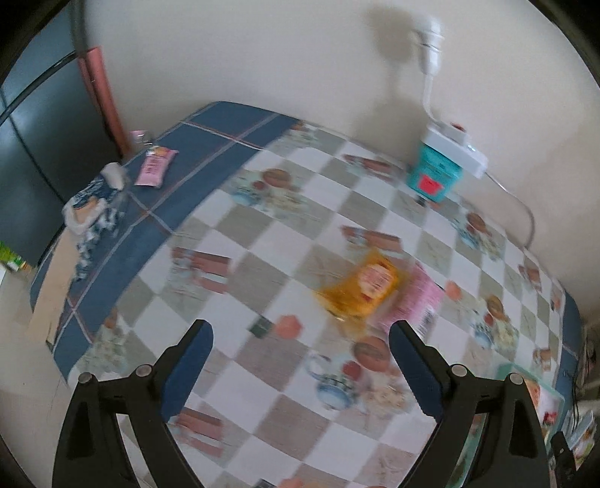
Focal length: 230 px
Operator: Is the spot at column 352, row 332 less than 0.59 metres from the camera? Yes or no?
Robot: Yes.
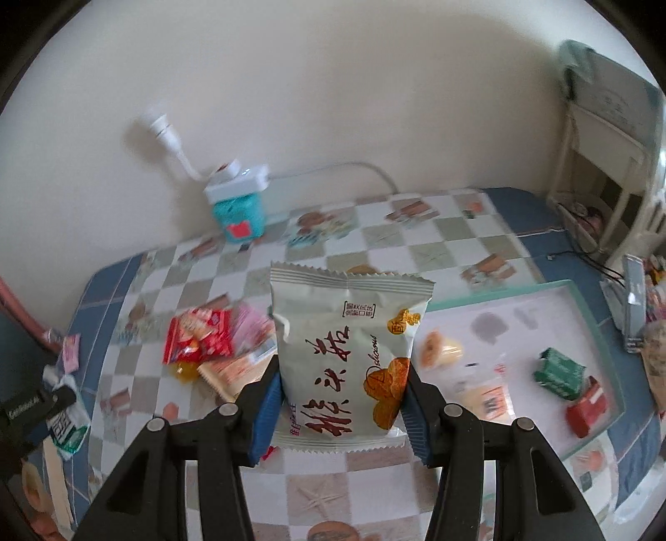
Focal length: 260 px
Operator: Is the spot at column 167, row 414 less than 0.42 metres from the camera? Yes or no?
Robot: Yes.
